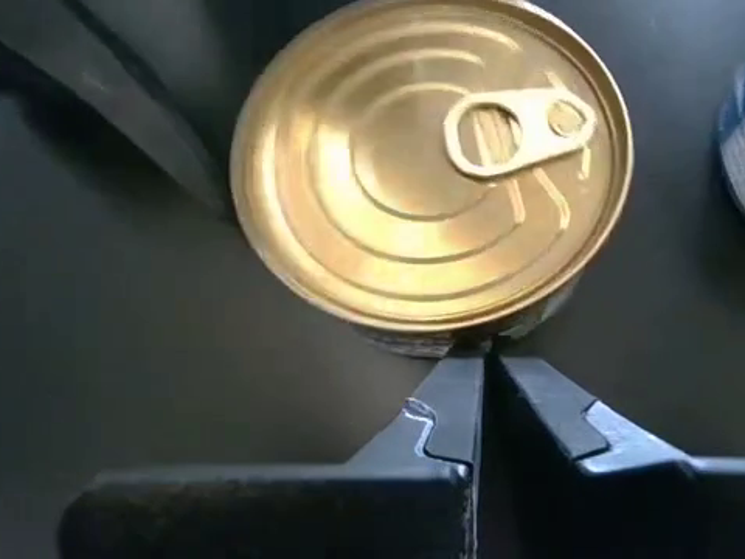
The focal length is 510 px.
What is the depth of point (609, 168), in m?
0.107
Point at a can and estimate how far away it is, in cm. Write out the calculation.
Location: (433, 246)
Endpoints: (277, 56), (587, 263)
Size in pixels = √((587 - 277)² + (263 - 56)²) = 373 px
Actual size ≈ 8.3 cm
Depth = focal length × actual size / size in pixels = 510 × 8.3 / 373 = 11.3 cm
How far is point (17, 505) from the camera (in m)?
0.129
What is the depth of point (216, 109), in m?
0.162
